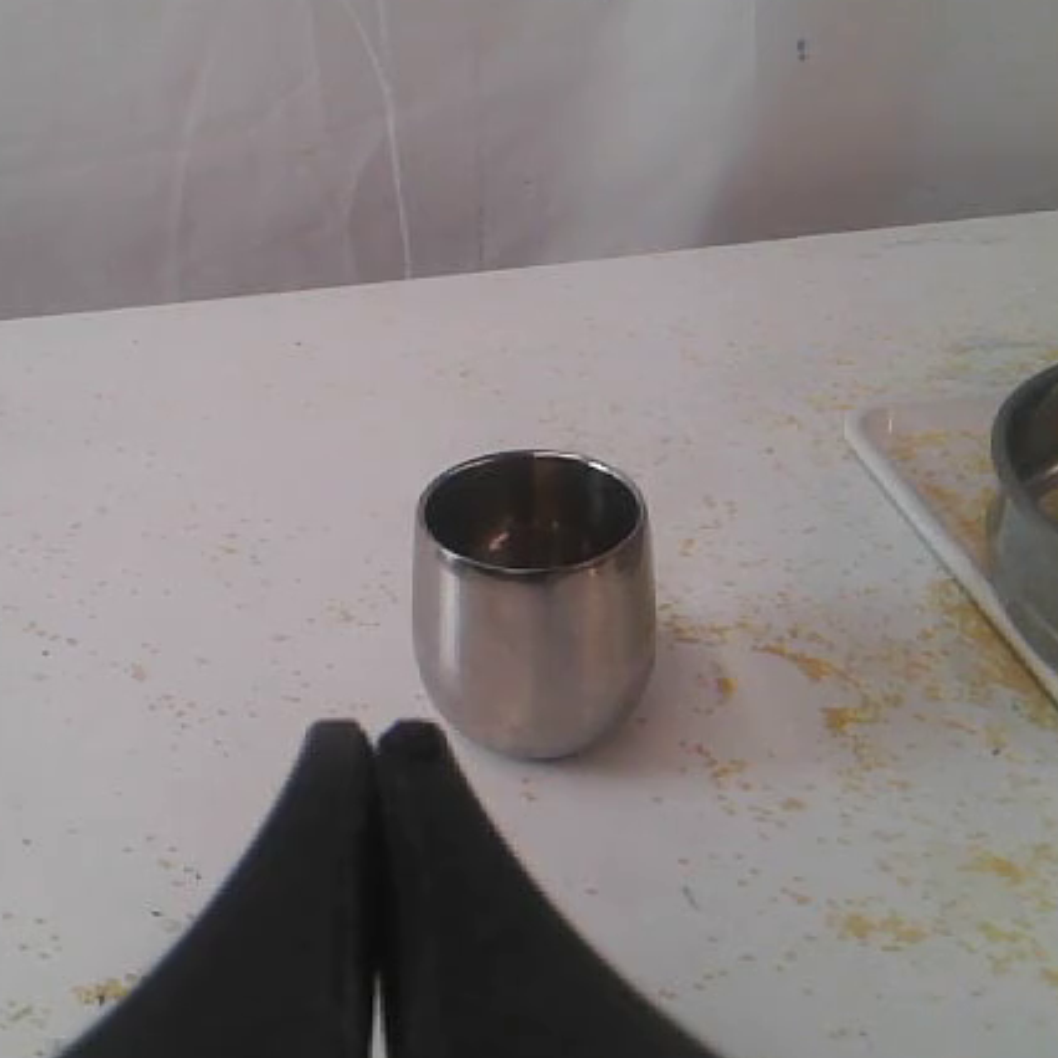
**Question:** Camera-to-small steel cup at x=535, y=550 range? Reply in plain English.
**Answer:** It's roughly 39.2 centimeters from the lens.

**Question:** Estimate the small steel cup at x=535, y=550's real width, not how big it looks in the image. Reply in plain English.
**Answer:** roughly 7.0 centimeters

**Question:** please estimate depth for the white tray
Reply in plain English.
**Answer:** Depth: 51.1 centimeters.

